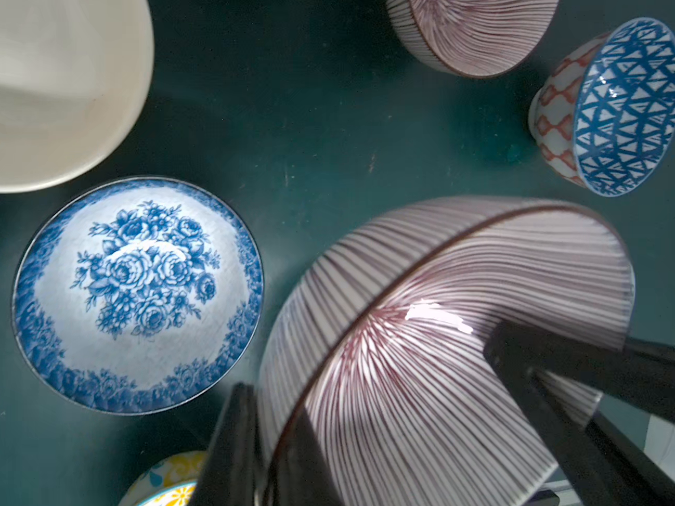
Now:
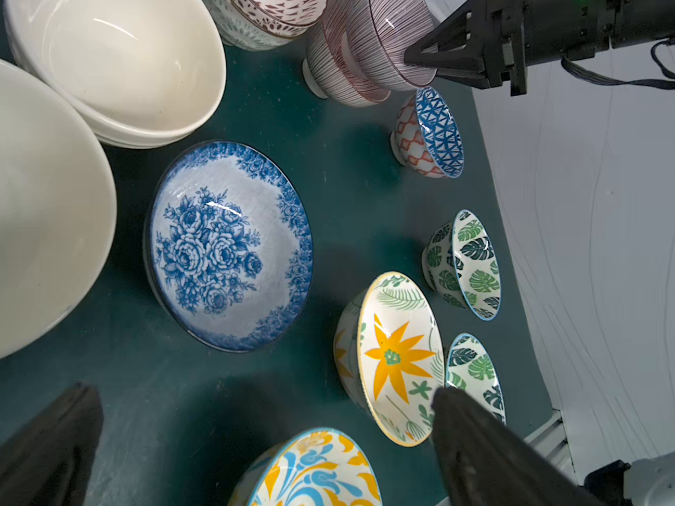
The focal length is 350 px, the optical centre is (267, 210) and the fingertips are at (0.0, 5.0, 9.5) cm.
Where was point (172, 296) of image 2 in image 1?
[89, 320]
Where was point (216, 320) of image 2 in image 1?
[138, 347]
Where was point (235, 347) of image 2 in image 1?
[119, 408]
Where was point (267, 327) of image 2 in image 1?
[177, 383]
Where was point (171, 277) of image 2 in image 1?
[98, 295]
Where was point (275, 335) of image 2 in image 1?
[178, 399]
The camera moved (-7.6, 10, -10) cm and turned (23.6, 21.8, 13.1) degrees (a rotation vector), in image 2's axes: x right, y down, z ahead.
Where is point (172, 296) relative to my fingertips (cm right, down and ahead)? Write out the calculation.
Match in image 1: (89, 320)
Lens distortion: small
Corrected for the turn = (89, 320) rotated by (-23.6, -21.8, -13.1) degrees = (-179, 722)
Disparity in y = 722 - 296 = 426 px
Pixels from centre = 722 - 210 = 512 px
Depth = (focal length * move down - pixels from centre * move ahead) / disparity = (350 * 10 - 512 * (-10)) / 426 = (3500 - (-5120)) / 426 = 8620 / 426 = 20.2 cm
Right of the camera ≈ -5.5 cm
Down from the camera ≈ 4.7 cm
From the fingertips = (right, down, depth) - fingertips = (-5.5, 4.7, 20.2) - (0.0, 5.0, 9.5) = (-5.5, -0.3, 10.7) cm
Is that point where the fingertips would close? no
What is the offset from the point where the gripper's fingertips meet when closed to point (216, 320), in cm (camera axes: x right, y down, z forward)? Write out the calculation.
Match in image 1: (138, 347)
Lens distortion: small
Corrected for the turn = (138, 347) rotated by (-23.6, -21.8, -13.1) degrees = (-63, 725)
Disparity in y = 725 - 320 = 405 px
Pixels from centre = 725 - 210 = 515 px
Depth = (focal length * move down - pixels from centre * move ahead) / disparity = (350 * 10 - 515 * (-10)) / 405 = (3500 - (-5150)) / 405 = 8650 / 405 = 21.4 cm
Right of the camera ≈ -3.1 cm
Down from the camera ≈ 6.3 cm
From the fingertips = (right, down, depth) - fingertips = (-3.1, 6.3, 21.4) - (0.0, 5.0, 9.5) = (-3.1, 1.3, 11.9) cm
Is that point where the fingertips would close? no
